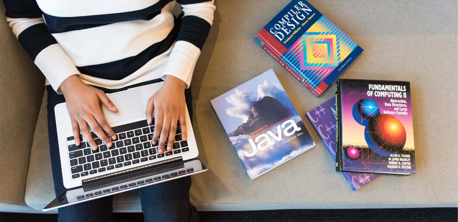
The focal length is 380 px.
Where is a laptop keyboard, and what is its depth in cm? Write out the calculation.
Position in the image: (120, 150)
Edges: (70, 161), (180, 137)
Size in the image = sqrt((180 - 70)^2 + (161 - 137)^2) = 113 px
Actual size: about 26.3 cm
Depth = focal length * actual size / size in the image = 380 * 26.3 / 113 = 88.4 cm
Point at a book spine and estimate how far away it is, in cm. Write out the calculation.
Position in the image: (338, 128)
Edges: (337, 79), (339, 171)
Size in the image = sqrt((339 - 337)^2 + (171 - 79)^2) = 92 px
Actual size: about 23.7 cm
Depth = focal length * actual size / size in the image = 380 * 23.7 / 92 = 97.9 cm
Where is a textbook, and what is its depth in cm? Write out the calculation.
Position in the image: (261, 124)
Edges: (239, 86), (284, 161)
Size in the image = sqrt((284 - 239)^2 + (161 - 86)^2) = 87 px
Actual size: about 23.5 cm
Depth = focal length * actual size / size in the image = 380 * 23.5 / 87 = 102.6 cm
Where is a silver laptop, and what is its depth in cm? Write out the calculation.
Position in the image: (122, 154)
Edges: (62, 168), (194, 134)
Size in the image = sqrt((194 - 62)^2 + (168 - 134)^2) = 136 px
Actual size: about 31.7 cm
Depth = focal length * actual size / size in the image = 380 * 31.7 / 136 = 88.6 cm
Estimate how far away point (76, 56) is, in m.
0.920
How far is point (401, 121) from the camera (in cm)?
98.8
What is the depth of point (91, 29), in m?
0.881
